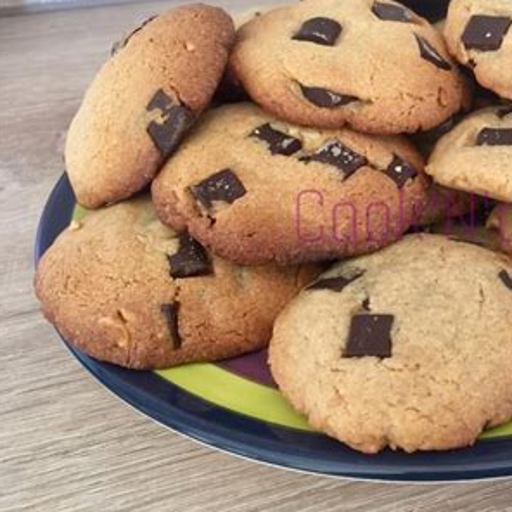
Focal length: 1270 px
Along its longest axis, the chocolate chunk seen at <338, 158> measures 2.1 cm.
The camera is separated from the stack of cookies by 41.6 cm.
